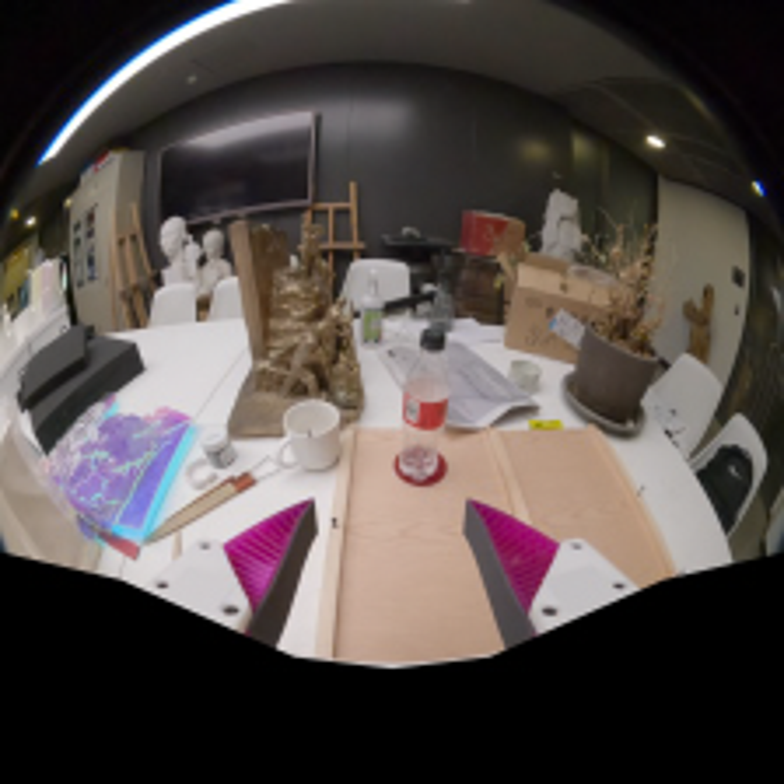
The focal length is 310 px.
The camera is 38.7 centimeters above the tabletop.
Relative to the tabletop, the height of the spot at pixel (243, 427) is 3.0 centimeters.
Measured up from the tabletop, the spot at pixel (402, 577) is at 0.0 centimeters.
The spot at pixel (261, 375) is 7.0 centimeters above the tabletop.
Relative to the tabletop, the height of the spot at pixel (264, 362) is 9.3 centimeters.
